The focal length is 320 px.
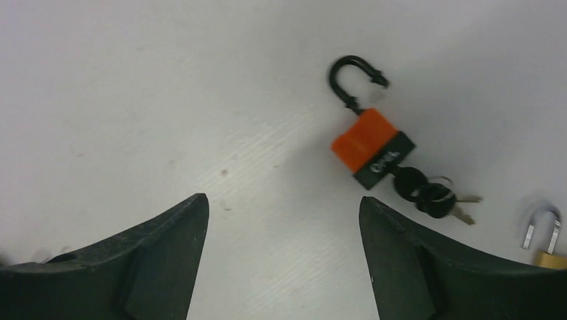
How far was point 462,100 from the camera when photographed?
0.729 ft

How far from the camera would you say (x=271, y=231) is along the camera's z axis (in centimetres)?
25.5

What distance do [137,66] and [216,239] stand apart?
15.7cm

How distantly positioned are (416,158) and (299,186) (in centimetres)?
9.1

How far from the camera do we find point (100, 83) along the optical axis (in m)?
0.27

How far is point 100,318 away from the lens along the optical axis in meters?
0.07

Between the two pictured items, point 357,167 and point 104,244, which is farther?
point 357,167

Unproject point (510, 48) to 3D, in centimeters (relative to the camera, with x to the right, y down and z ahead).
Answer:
(15.7, -7.8, 21.4)

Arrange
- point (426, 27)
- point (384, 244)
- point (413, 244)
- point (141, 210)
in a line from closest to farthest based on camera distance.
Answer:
point (413, 244) < point (384, 244) < point (426, 27) < point (141, 210)

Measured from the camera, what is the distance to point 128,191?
0.27 m

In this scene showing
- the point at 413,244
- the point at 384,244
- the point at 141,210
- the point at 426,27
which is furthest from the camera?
the point at 141,210

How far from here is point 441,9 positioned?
218mm

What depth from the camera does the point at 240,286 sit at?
0.27m

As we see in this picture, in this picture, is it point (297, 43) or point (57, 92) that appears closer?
point (297, 43)

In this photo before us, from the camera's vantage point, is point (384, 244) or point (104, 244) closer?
point (104, 244)

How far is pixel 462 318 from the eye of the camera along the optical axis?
2.46 inches

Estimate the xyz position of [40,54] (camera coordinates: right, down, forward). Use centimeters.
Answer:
(-20.8, -9.1, 27.1)

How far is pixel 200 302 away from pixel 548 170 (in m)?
0.29

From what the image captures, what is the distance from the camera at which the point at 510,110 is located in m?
0.22

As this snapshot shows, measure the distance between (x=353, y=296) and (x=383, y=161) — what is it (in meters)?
0.12

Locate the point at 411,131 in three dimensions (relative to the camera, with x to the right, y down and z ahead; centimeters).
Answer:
(9.4, -2.1, 23.0)

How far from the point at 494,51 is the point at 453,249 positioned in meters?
0.20
